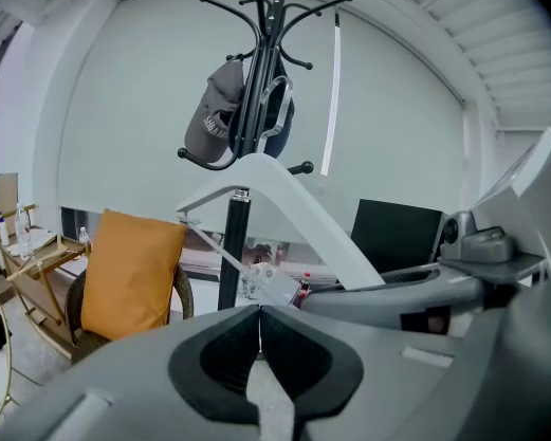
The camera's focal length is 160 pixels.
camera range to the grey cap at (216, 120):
305 mm
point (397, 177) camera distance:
930 mm
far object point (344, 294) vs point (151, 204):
Point (151, 204)
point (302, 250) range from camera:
1456 mm
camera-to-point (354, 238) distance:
673 mm
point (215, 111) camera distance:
299 mm
